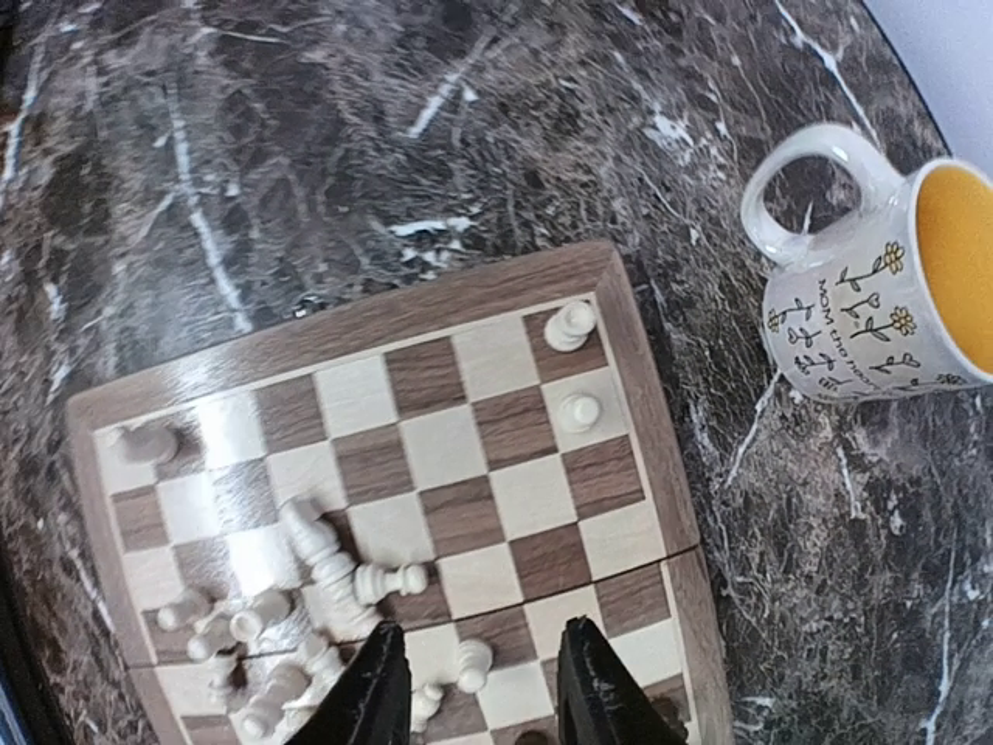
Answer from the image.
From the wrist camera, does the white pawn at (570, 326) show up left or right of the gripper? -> right
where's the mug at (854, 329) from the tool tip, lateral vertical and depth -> right by 14.5 centimeters, then up by 2.8 centimeters, then forward by 10.2 centimeters
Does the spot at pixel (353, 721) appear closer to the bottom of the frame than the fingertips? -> yes
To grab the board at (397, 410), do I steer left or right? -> left
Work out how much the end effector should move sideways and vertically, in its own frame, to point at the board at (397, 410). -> left by 3.6 centimeters, then down by 2.1 centimeters
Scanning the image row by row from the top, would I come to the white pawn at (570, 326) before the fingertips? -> yes
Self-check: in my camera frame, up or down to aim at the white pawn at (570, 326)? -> up
